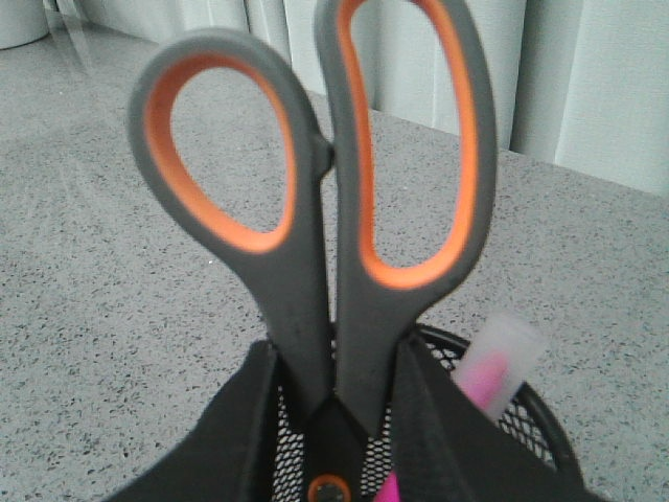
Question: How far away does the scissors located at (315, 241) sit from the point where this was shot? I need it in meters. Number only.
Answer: 0.092

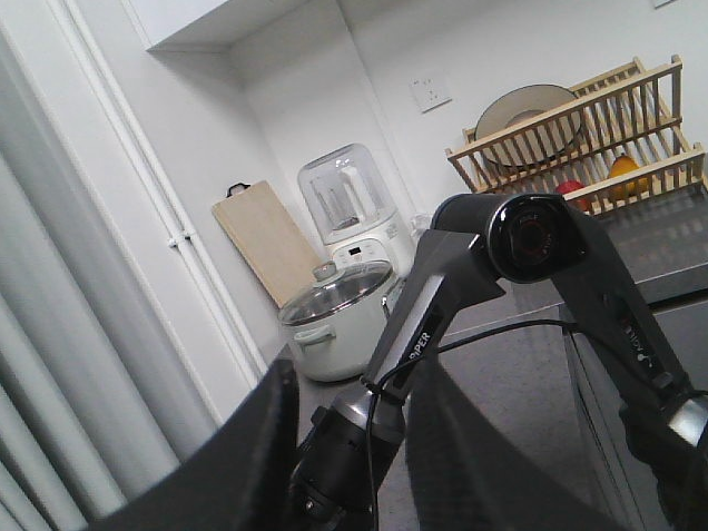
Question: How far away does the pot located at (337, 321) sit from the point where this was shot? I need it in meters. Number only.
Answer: 0.911

